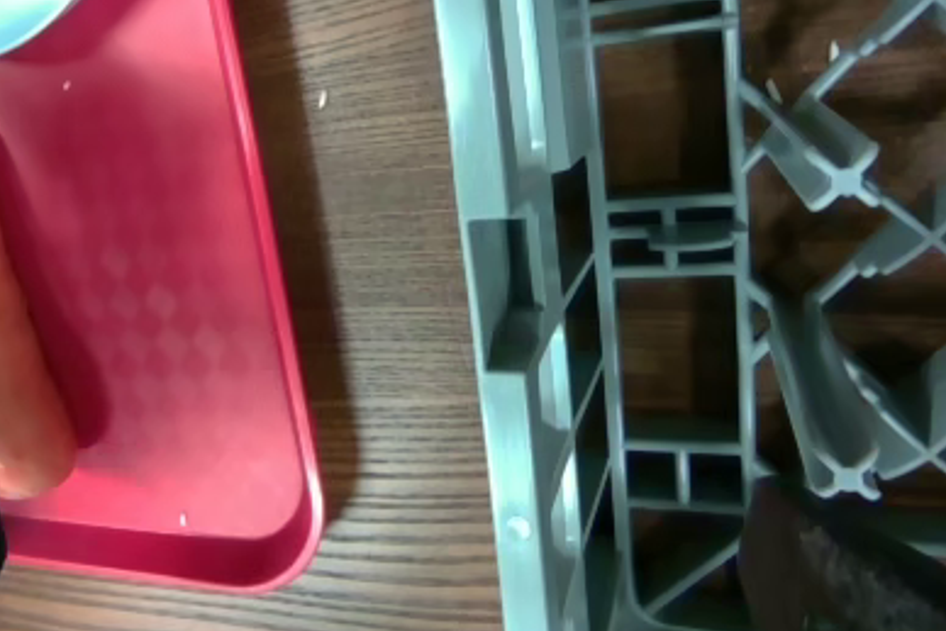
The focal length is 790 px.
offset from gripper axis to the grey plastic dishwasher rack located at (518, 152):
right 28 mm, up 23 mm
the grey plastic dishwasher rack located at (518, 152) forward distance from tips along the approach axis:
64 mm
